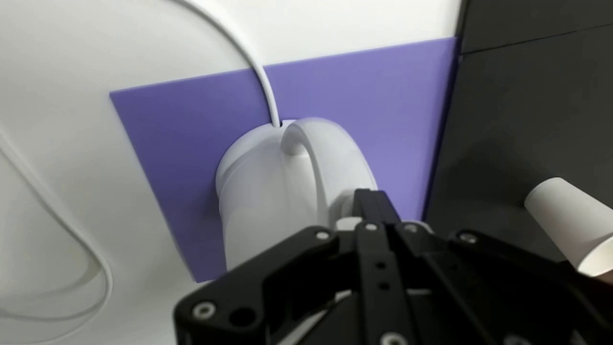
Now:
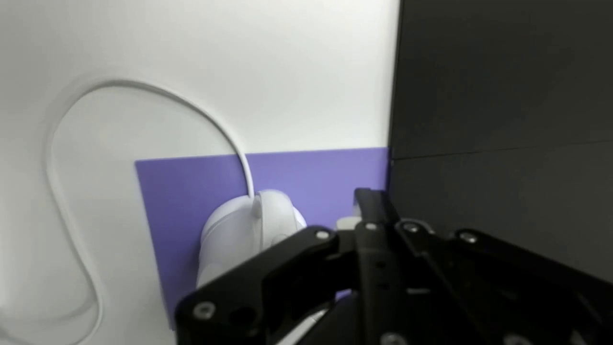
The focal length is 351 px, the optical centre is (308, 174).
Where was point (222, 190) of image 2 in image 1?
[237, 121]
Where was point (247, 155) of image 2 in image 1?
[266, 68]
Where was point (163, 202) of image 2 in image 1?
[159, 145]
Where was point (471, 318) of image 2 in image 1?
on the gripper
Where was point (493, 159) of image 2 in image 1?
[586, 41]
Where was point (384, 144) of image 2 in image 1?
[451, 34]
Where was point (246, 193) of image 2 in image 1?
[269, 121]
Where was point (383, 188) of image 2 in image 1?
[442, 95]
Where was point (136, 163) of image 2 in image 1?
[111, 95]
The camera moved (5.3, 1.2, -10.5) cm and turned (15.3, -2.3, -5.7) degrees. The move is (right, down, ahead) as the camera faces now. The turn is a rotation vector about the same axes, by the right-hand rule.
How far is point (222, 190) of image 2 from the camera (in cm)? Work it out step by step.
In image 1: (237, 121)
Lens distortion: small
With the camera's turn undone = (237, 121) rotated by (-15.3, 2.3, 5.7) degrees = (253, 209)
Disparity in x = 253 − 222 = 31 px
Pixels from centre = 253 − 308 = -55 px
Depth = (focal length × move right − pixels from centre × move ahead) / disparity = (351 × 5.3 − (-55) × (-10.5)) / 31 = (1860.3 − 577.5) / 31 = 1282.8 / 31 = 41.4 cm
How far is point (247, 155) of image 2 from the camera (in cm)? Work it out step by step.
In image 1: (266, 68)
Lens distortion: small
With the camera's turn undone = (266, 68) rotated by (-15.3, 2.3, 5.7) degrees = (287, 162)
Disparity in x = 287 − 247 = 40 px
Pixels from centre = 287 − 308 = -21 px
Depth = (focal length × move right − pixels from centre × move ahead) / disparity = (351 × 5.3 − (-21) × (-10.5)) / 40 = (1860.3 − 220.5) / 40 = 1639.8 / 40 = 41.0 cm
